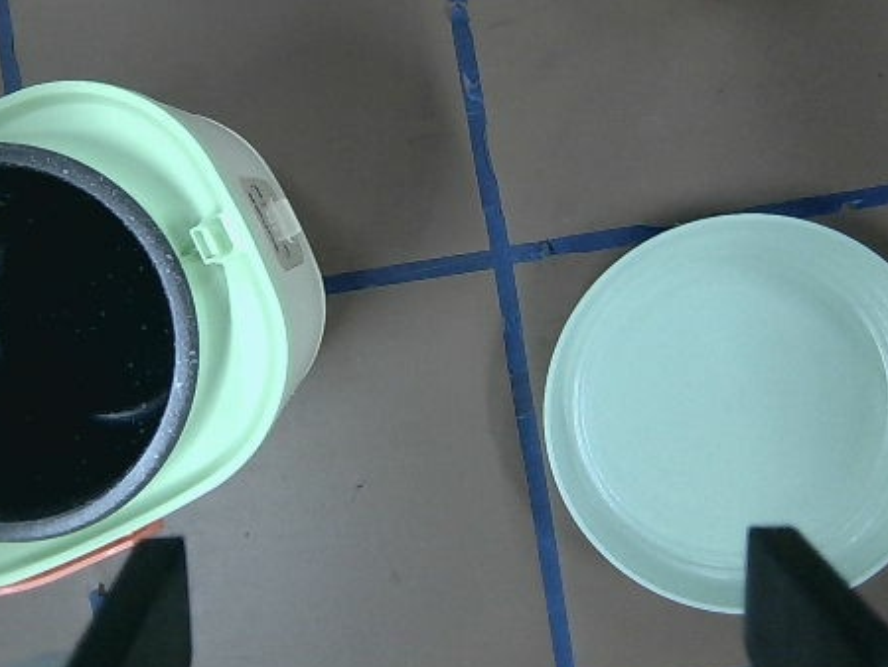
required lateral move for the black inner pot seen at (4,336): left
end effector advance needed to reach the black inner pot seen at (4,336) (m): 0.267
